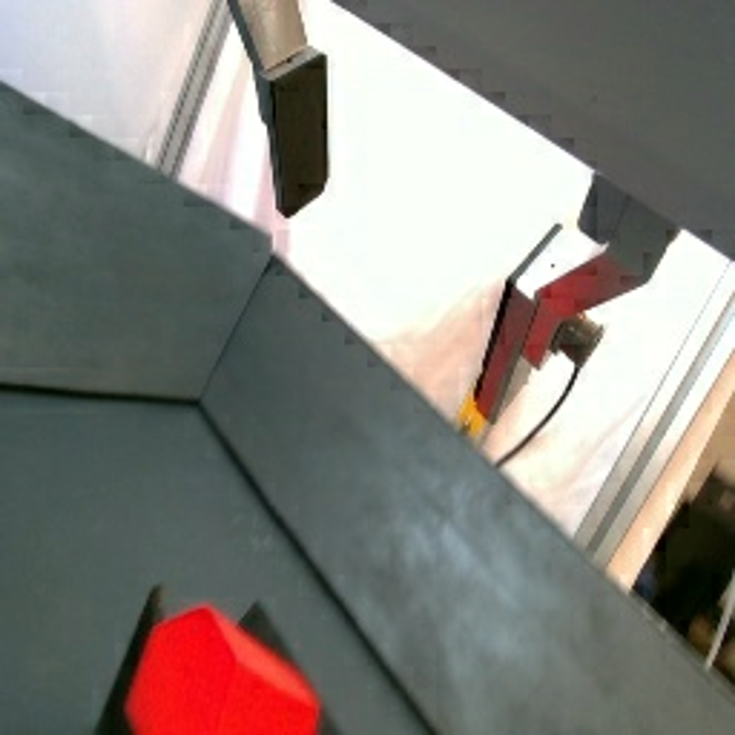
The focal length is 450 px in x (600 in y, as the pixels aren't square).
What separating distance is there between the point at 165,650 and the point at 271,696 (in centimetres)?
5.3

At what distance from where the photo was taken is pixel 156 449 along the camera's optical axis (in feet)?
1.472

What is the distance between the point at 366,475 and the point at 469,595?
0.140m

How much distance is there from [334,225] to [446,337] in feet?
0.778

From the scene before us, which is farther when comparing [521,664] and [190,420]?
[190,420]

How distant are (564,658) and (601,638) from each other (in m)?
0.040

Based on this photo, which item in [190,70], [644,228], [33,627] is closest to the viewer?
[644,228]

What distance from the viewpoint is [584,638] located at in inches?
16.04

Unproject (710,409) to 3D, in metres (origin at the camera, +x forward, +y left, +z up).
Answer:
(0.511, -0.404, -0.033)

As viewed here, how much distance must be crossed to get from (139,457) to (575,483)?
495 millimetres

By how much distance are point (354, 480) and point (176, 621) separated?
1.076ft

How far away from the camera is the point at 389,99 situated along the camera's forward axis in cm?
71.4

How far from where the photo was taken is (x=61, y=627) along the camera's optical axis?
26.8 centimetres

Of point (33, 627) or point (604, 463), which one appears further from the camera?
point (604, 463)

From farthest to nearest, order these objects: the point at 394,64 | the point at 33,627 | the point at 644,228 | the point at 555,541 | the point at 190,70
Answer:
the point at 190,70, the point at 394,64, the point at 555,541, the point at 33,627, the point at 644,228

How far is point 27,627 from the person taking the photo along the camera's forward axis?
0.846 feet

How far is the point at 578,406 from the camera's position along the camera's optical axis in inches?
21.95

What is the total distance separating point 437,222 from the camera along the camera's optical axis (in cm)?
65.6

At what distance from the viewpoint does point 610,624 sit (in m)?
0.414

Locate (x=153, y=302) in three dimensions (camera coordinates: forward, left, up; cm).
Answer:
(50.5, 23.2, 5.7)

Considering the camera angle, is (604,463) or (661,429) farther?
(604,463)

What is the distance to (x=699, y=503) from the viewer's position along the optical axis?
3463 mm

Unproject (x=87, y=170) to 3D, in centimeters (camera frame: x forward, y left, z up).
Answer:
(45.5, 27.7, 15.3)
